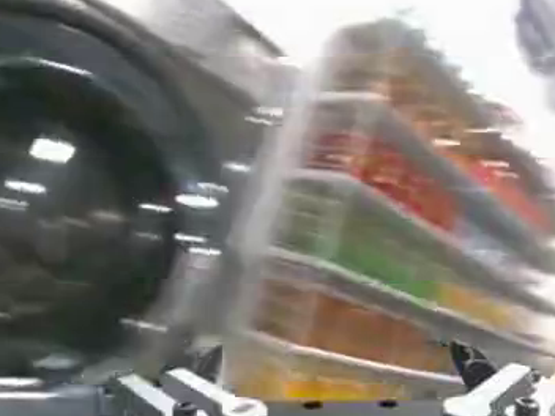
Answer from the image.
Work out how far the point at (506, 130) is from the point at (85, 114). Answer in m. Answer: 2.47 m
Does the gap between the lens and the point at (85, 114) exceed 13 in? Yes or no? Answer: yes
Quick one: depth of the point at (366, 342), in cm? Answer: 234 cm
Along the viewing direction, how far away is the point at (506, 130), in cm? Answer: 271 cm
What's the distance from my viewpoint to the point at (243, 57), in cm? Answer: 91 cm
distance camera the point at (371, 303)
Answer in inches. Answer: 92 in
